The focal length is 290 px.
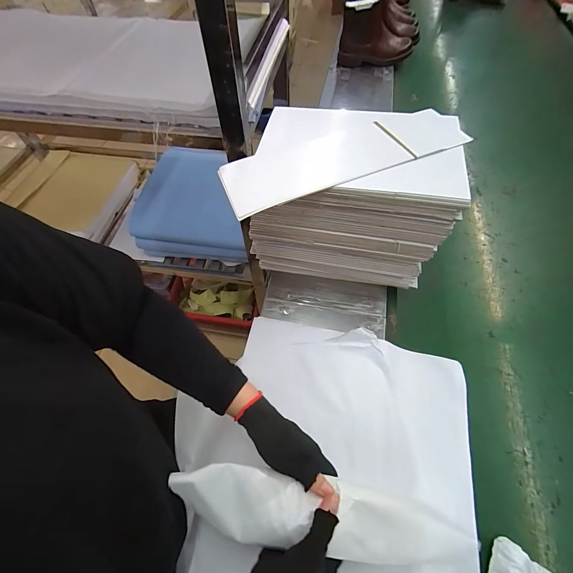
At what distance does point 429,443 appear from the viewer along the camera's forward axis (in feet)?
1.519

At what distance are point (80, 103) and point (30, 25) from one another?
20.08 inches

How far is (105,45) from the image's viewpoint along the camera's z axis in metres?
0.741

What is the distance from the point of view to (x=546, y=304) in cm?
58.0

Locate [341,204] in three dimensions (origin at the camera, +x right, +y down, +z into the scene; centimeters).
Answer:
(7.7, -11.7, 41.7)

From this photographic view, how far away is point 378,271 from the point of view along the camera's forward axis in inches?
20.83

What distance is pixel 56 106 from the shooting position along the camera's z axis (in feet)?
1.768

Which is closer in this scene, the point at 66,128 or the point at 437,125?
the point at 437,125

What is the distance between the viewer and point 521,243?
0.693 metres

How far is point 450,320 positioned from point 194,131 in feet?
1.958

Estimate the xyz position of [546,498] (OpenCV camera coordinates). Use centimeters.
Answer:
(37.8, 30.9, 42.8)

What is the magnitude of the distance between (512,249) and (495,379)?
0.334m

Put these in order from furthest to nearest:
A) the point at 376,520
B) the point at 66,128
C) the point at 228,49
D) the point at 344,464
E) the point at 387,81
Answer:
the point at 387,81, the point at 66,128, the point at 344,464, the point at 228,49, the point at 376,520

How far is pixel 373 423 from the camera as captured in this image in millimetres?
475

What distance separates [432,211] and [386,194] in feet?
0.226

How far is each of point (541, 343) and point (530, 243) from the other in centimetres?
27.5

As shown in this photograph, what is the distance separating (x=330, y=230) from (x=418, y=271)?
7.15 inches

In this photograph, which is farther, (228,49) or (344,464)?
(344,464)

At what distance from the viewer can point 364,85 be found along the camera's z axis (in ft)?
3.471

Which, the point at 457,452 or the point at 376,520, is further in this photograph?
the point at 457,452

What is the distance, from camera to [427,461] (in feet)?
1.493

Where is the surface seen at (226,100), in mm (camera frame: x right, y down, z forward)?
(-89, -275, 435)

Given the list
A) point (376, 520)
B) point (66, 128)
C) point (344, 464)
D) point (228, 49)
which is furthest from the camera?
point (66, 128)
